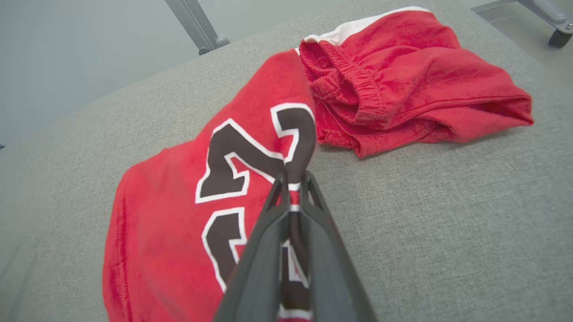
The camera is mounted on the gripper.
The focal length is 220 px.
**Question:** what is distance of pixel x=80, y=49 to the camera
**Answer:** Approximately 58.2 centimetres

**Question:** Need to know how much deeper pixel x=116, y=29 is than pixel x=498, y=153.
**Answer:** Approximately 39.6 centimetres

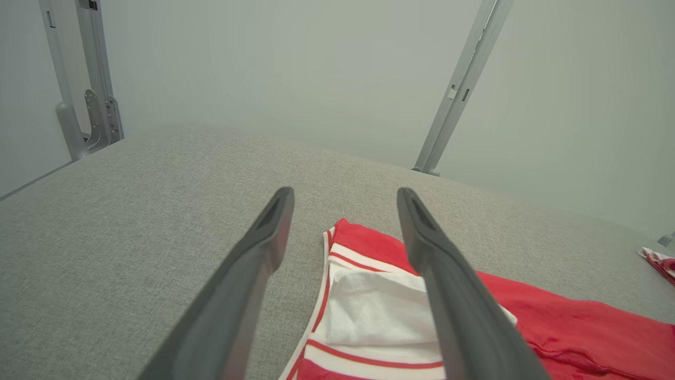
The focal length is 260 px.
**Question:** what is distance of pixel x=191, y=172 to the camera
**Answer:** Approximately 30.7 centimetres

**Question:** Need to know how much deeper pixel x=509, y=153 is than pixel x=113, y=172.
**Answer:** Approximately 41.3 centimetres

